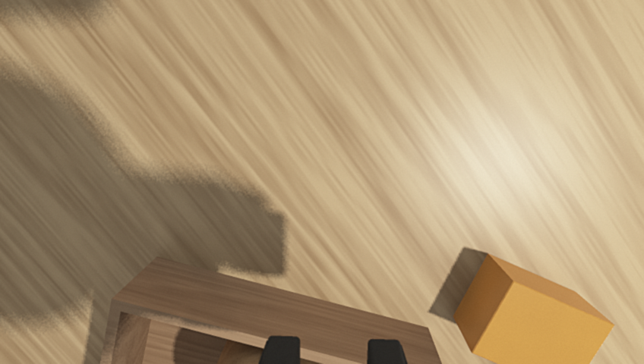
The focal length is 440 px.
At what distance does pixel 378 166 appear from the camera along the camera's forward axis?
0.547 feet

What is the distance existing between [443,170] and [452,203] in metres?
0.014

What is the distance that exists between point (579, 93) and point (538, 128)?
18 millimetres

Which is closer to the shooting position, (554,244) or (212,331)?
(212,331)

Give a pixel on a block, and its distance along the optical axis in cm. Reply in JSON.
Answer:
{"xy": [528, 318], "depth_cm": 15.0}

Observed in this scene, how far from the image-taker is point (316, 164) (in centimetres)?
16.7

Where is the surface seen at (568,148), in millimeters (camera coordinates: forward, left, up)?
(163, -91, 13)

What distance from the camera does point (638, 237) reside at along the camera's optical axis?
16.9 cm

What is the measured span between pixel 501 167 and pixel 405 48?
5.7 centimetres

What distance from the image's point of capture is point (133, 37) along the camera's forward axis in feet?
0.524

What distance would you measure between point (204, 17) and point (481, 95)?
10.4 cm

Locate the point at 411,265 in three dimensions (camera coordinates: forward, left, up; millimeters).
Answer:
(174, -35, -33)

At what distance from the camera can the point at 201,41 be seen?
0.159 m

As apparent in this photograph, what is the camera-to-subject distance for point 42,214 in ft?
0.574

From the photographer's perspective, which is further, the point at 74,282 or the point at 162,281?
the point at 74,282

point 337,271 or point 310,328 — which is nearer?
point 310,328

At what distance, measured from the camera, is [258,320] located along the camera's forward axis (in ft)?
0.498

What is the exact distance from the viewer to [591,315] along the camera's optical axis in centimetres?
14.9
